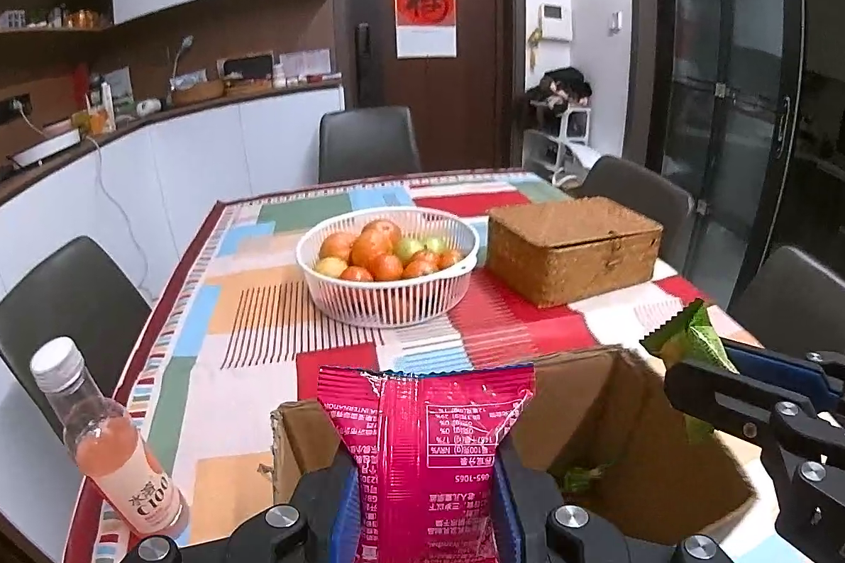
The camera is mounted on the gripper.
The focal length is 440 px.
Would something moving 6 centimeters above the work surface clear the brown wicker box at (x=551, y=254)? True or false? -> false
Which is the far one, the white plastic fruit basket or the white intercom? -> the white intercom
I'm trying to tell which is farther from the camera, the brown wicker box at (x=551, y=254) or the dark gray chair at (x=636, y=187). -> the dark gray chair
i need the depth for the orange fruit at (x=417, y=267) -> 54.4 centimeters
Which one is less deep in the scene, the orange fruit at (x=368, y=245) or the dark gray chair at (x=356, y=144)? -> the orange fruit
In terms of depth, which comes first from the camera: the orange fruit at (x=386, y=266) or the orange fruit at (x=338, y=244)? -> the orange fruit at (x=386, y=266)
